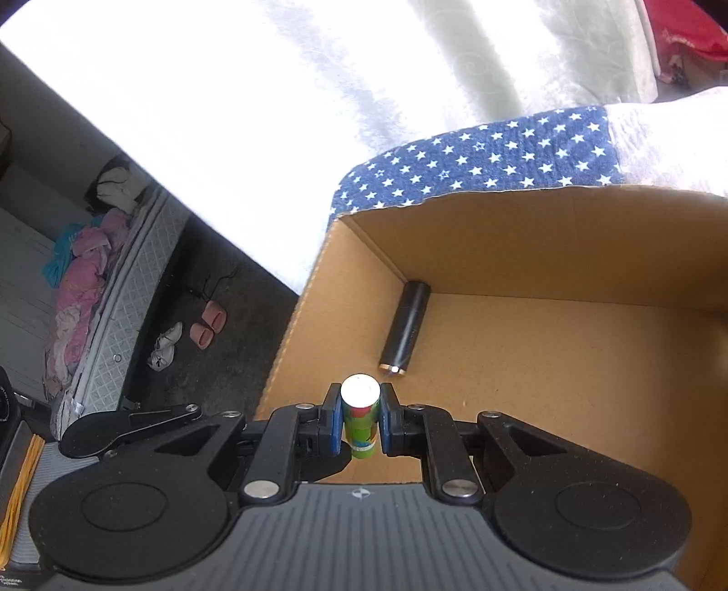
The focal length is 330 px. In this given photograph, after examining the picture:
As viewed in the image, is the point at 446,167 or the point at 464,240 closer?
the point at 464,240

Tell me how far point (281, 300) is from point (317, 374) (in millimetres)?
1079

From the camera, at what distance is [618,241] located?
14.1cm

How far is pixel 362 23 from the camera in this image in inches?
13.77

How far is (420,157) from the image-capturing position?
1.238 ft

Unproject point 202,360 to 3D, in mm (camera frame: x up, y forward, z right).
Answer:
(-240, 1446, -738)

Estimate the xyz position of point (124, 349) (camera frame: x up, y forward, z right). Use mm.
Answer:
(-201, 1385, -1181)

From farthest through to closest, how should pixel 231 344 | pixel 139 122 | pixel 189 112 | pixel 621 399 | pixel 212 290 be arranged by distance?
pixel 212 290 > pixel 231 344 > pixel 189 112 > pixel 139 122 > pixel 621 399

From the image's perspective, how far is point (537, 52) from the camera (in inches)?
22.71

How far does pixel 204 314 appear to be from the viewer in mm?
1504

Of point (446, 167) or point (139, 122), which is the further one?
point (446, 167)

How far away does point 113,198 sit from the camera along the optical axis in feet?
5.656

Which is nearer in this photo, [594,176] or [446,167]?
[594,176]

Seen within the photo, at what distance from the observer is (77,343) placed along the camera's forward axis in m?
1.359

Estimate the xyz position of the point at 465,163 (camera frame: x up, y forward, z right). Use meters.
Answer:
(0.157, 0.330, 0.113)

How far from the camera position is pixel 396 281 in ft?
0.915

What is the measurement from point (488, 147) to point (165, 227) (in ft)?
5.719

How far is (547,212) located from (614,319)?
10.3 cm

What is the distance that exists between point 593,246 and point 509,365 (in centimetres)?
10.3

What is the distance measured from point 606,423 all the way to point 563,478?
0.164 meters

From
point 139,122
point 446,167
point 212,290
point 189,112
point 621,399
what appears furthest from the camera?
point 212,290

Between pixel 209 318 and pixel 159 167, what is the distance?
1358mm

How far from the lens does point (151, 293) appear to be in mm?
1525
